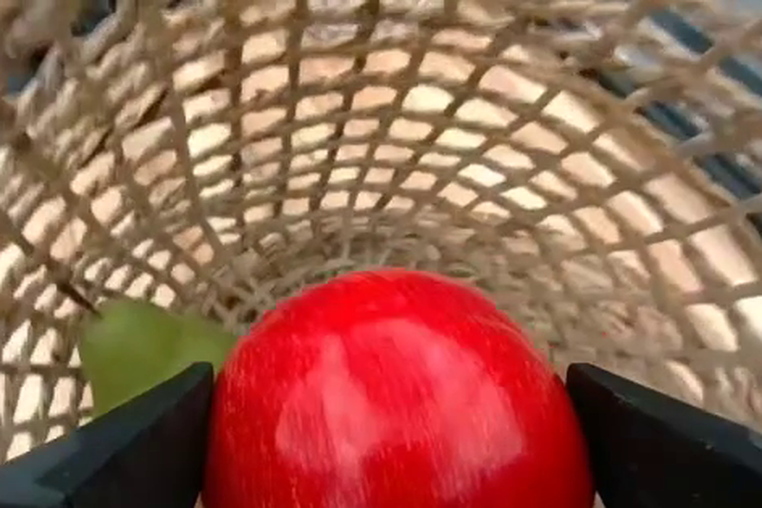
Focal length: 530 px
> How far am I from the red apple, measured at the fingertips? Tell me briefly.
Estimated at 3.0 cm.
